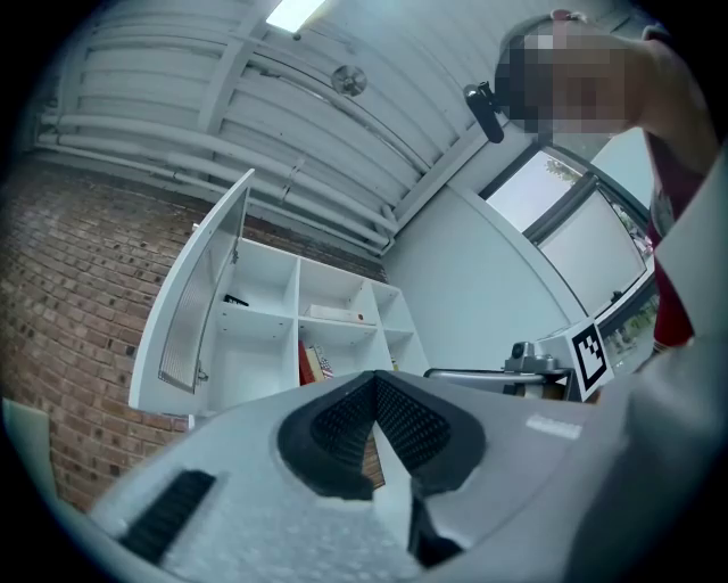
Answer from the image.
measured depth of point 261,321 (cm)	55.7
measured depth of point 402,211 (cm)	167.1
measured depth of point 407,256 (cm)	164.5
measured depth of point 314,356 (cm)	63.1
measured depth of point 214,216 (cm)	26.7
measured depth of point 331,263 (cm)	139.1
